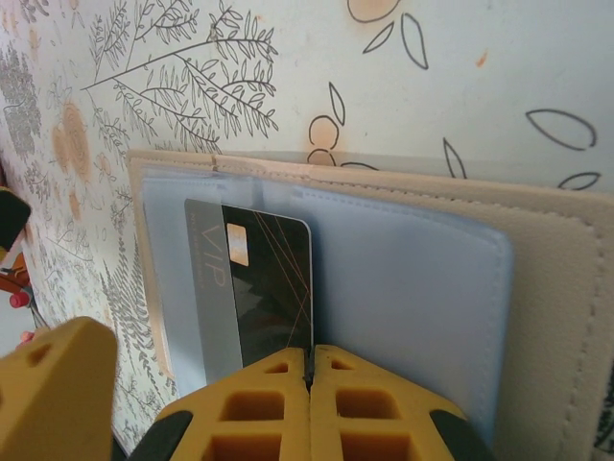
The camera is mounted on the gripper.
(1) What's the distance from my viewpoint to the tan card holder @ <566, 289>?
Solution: It's about 58mm away.
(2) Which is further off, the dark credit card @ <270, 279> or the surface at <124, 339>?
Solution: That's the surface at <124, 339>.
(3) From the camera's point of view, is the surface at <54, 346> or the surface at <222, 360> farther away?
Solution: The farther one is the surface at <222, 360>.
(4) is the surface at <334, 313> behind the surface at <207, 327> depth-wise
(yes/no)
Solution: no
